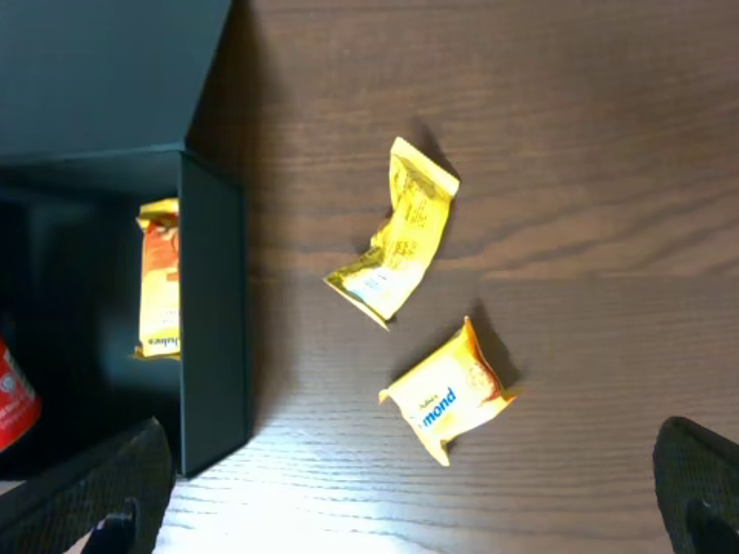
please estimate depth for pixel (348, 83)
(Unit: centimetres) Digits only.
35.4
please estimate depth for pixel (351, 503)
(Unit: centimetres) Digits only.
33.3
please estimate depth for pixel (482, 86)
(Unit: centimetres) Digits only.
33.7
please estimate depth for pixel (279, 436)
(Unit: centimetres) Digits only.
34.5
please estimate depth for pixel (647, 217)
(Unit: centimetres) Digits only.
31.3
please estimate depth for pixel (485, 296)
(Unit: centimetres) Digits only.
32.7
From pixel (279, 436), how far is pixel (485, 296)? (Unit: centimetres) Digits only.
16.9
